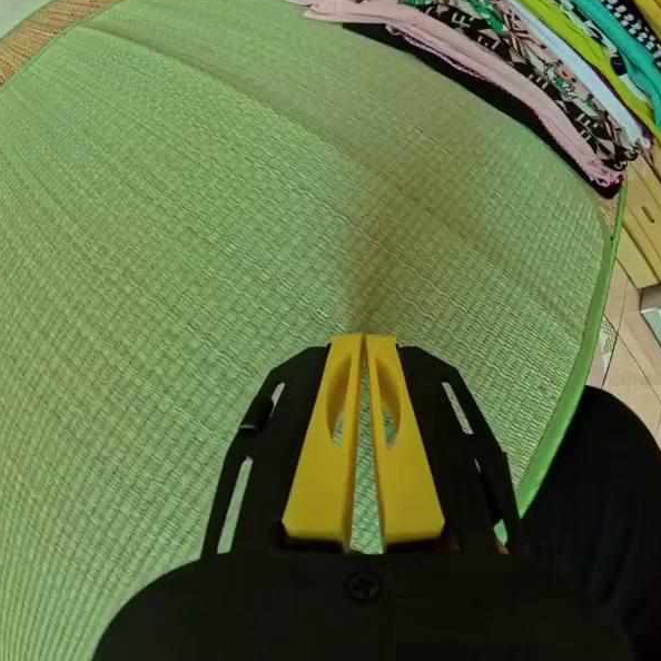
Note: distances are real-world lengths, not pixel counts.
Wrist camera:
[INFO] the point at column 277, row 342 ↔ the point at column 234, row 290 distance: 3.4 centimetres
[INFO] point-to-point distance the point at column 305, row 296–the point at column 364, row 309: 3.1 centimetres
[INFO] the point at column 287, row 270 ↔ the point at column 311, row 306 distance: 2.2 centimetres
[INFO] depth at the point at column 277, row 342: 15.0 centimetres
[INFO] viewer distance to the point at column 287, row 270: 15.9 centimetres
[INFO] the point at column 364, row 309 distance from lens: 16.0 centimetres
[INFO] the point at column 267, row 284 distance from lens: 15.6 centimetres
